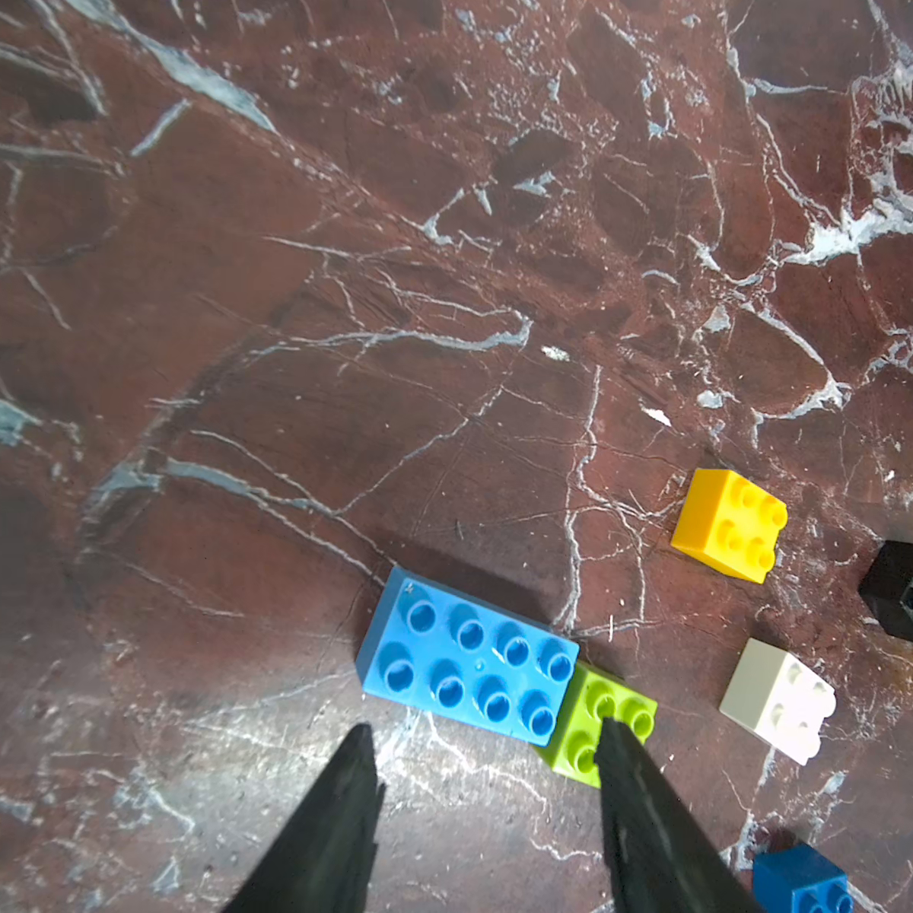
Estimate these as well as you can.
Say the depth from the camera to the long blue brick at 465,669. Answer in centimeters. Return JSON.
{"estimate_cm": 15.3}
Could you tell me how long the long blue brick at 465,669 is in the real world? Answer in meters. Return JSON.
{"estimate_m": 0.067}
